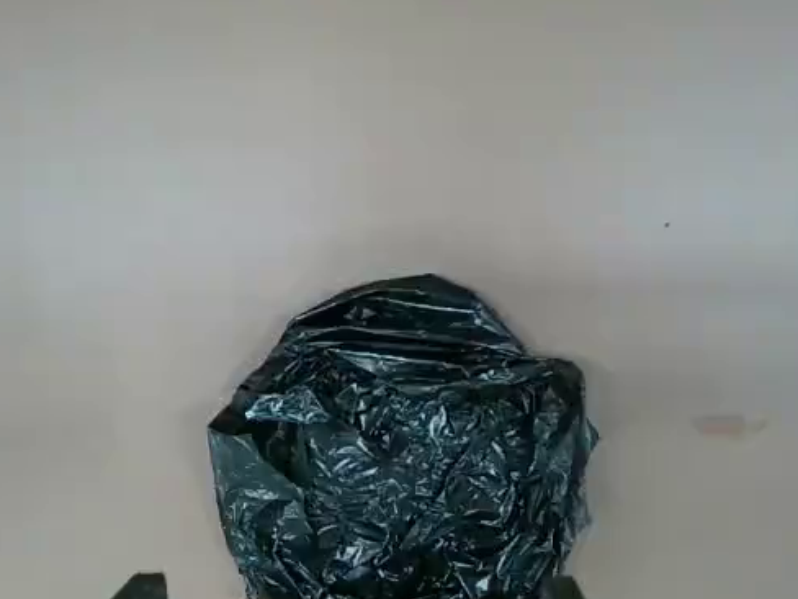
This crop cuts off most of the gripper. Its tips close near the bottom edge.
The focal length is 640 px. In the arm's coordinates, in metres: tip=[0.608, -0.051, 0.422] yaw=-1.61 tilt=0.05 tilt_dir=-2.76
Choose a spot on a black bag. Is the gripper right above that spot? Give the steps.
Black bag: at (398, 457)
Going straight down, the gripper lands at: (380, 363)
Error right in the picture: about 0.014 m
Error up in the picture: about -0.089 m
Picture right, in the arm's axes = (cos(yaw), sin(yaw)) = (cos(-1.61), sin(-1.61)) = (-0.039, -0.999)
Picture up, in the arm's axes = (-sin(yaw), cos(yaw)) = (0.999, -0.039)
Move = error right * picture right + error up * picture up = 0.014 * (-0.039, -0.999) + (-0.089) * (0.999, -0.039) = (-0.089, -0.011) m
Target = tip + move = (0.608, -0.051) + (-0.089, -0.011) = (0.519, -0.062) m
Distance to move = sqrt((-0.089)^2 + (-0.011)^2) = 0.090 m
Lined up (within 0.02 m)? 0.090 >= 0.02, so no
